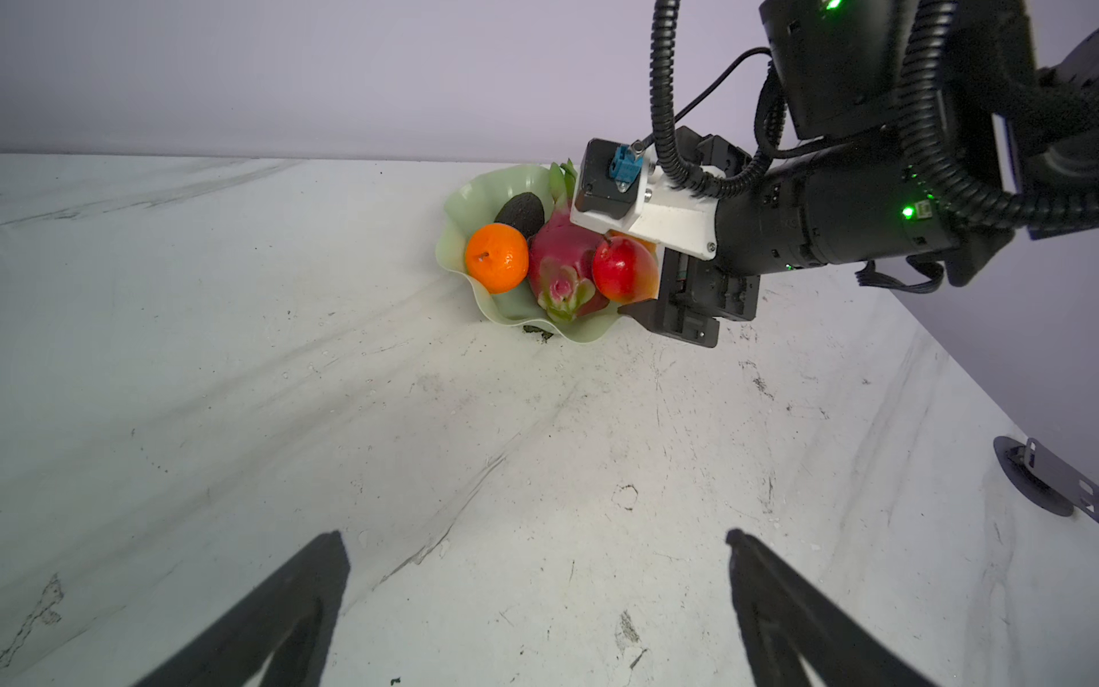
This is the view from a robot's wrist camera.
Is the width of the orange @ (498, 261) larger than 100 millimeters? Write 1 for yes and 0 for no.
0
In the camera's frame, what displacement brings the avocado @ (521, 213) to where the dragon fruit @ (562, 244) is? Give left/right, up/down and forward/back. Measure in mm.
right: 41, down: 42, back: 50
